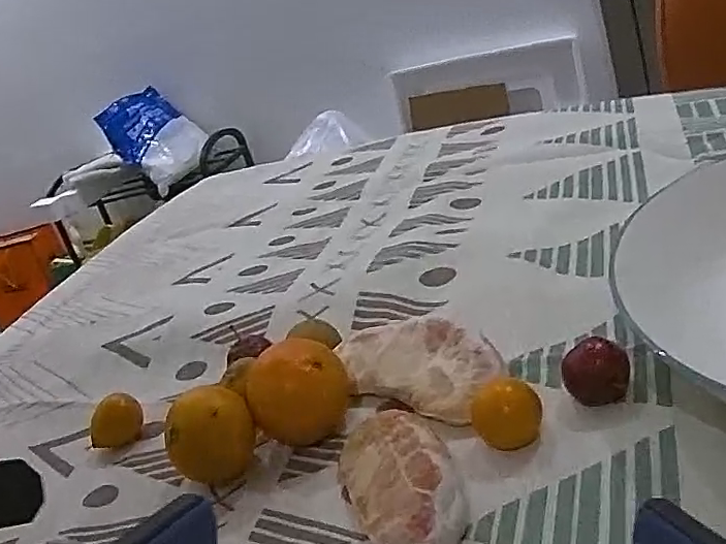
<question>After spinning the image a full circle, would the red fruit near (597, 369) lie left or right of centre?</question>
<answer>right</answer>
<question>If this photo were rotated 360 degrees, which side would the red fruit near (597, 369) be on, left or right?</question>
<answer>right</answer>
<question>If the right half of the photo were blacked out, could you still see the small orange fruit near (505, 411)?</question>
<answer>no</answer>
